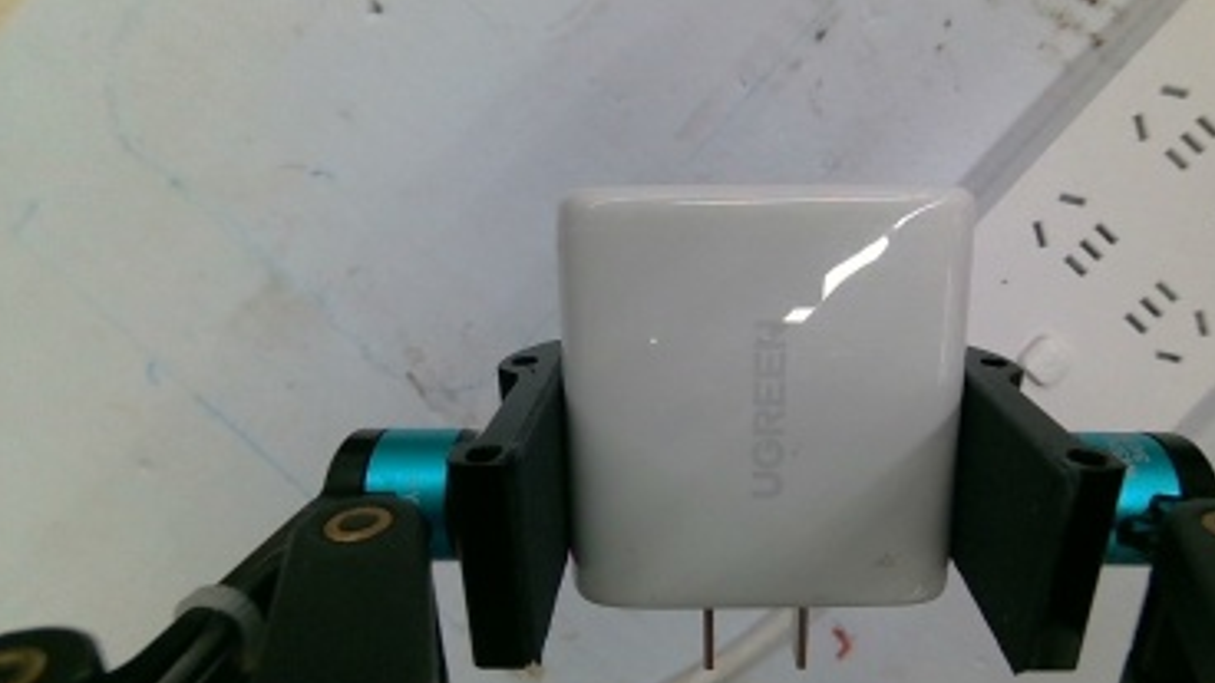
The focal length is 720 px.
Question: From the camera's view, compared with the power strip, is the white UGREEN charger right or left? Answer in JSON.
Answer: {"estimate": "left"}

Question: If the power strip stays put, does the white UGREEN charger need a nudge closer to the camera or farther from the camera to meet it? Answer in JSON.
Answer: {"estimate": "farther"}

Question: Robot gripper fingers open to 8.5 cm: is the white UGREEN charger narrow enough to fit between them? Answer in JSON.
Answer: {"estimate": true}

